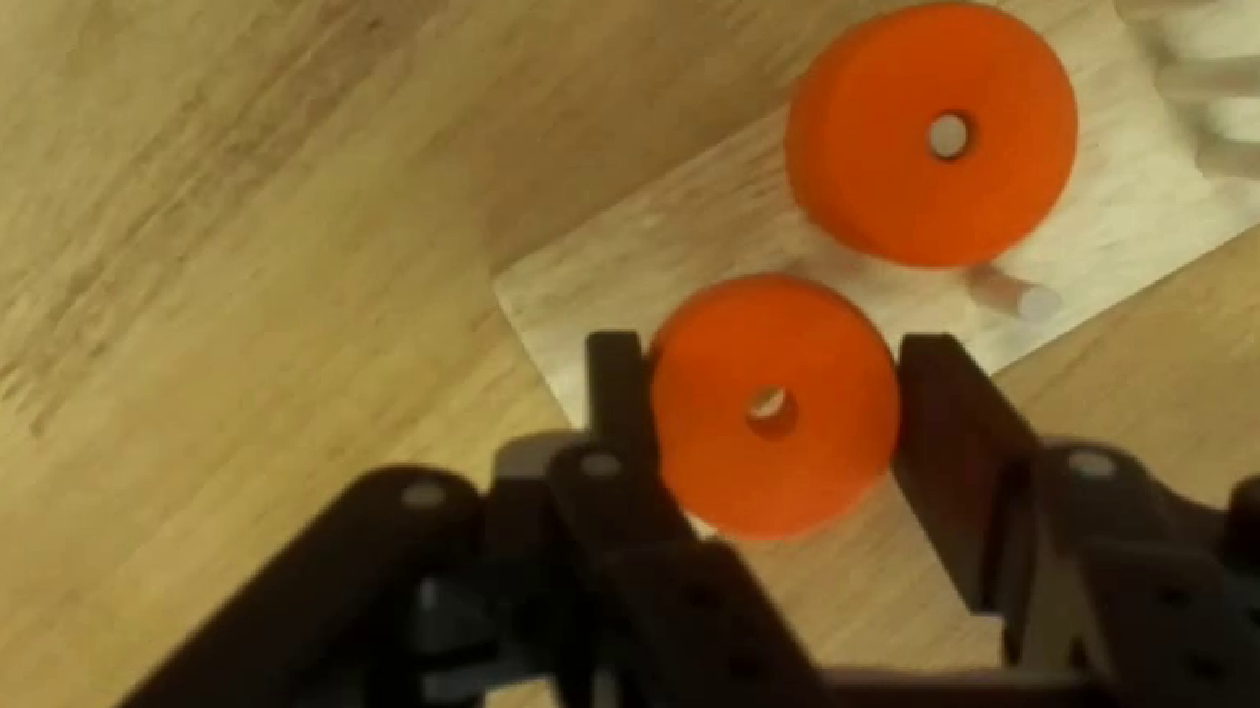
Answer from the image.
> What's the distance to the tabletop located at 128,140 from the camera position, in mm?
Approx. 193 mm.
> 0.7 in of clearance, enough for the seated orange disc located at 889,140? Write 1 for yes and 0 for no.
0
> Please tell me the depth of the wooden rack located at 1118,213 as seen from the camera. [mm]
Approx. 193 mm.
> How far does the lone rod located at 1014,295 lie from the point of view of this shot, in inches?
Approx. 7.1 in.
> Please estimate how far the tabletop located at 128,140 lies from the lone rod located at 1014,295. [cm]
Approx. 14.1 cm.
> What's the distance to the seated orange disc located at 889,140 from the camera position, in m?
Approx. 0.160 m.
